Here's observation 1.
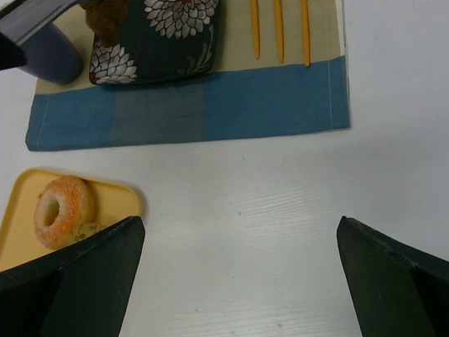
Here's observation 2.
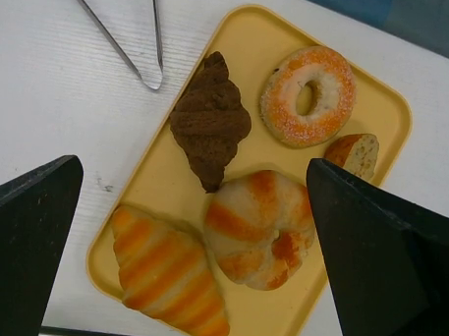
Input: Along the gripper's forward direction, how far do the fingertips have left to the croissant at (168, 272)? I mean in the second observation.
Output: Approx. 0.9 inches
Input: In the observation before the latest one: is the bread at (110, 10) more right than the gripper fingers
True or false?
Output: False
